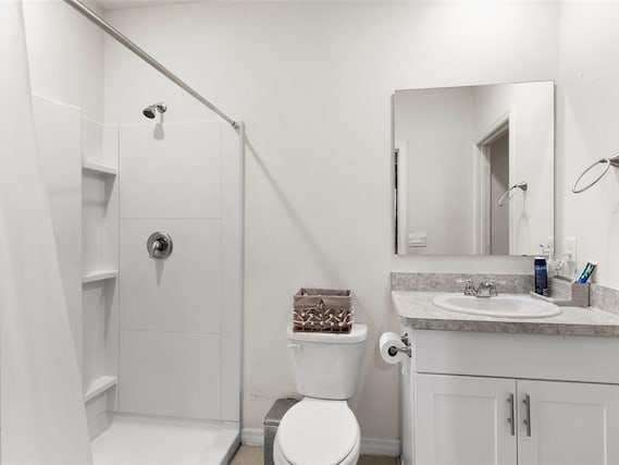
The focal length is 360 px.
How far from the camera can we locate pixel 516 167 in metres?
1.77

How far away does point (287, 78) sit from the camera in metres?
1.98

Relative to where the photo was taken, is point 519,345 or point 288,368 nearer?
point 519,345

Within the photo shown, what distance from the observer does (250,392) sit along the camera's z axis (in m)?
2.00

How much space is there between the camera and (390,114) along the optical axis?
189cm

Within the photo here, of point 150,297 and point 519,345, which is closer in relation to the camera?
point 519,345

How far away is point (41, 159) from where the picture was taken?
1.61 m

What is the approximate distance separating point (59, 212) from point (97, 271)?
0.41 metres

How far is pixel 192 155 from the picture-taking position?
6.55ft

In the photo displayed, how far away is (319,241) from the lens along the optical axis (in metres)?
1.95

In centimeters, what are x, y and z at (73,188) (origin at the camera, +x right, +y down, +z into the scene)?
(-114, -21, 176)

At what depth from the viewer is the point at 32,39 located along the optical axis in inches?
67.2

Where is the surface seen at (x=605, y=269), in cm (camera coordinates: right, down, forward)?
(119, 15, 139)

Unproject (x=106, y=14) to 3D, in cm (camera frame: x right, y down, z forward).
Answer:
(-120, -129, 215)

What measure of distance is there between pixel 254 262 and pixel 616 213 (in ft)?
5.39

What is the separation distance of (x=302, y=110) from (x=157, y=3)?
1.07 metres

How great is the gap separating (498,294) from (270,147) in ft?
4.68

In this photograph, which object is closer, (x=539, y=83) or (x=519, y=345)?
(x=519, y=345)

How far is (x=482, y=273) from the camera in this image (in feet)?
5.95

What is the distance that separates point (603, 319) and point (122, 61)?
8.73 feet

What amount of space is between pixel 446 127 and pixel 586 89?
23.3 inches
